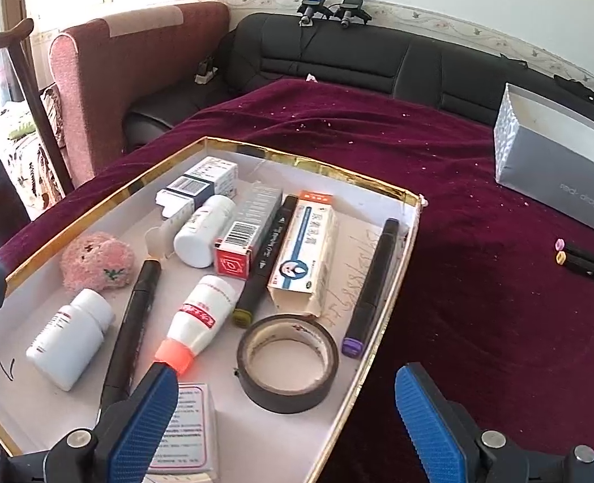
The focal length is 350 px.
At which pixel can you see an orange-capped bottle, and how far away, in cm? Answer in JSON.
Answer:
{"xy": [198, 323], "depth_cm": 18.5}

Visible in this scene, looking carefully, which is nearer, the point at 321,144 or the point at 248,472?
the point at 248,472

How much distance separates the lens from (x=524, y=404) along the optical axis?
17.9cm

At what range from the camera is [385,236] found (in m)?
0.277

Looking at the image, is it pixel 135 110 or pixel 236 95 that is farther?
pixel 236 95

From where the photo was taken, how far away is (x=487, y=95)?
3.840ft

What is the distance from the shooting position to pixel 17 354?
0.171 metres

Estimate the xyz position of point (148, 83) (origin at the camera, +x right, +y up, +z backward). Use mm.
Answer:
(-591, 656, -1225)

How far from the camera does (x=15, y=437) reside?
12.9cm

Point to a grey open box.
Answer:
[580, 172]

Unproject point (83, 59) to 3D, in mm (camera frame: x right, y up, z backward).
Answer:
(-705, 642, -903)

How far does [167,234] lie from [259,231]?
0.067m

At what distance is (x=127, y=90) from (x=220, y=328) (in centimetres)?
129.5

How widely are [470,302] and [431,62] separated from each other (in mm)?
1290

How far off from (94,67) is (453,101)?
1340 mm

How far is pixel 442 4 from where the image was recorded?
3.905 feet

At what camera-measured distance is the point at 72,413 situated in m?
0.151

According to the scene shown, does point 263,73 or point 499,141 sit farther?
point 263,73

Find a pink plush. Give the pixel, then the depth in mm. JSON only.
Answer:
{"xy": [96, 260], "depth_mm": 212}

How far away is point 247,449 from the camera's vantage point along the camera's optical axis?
153 millimetres
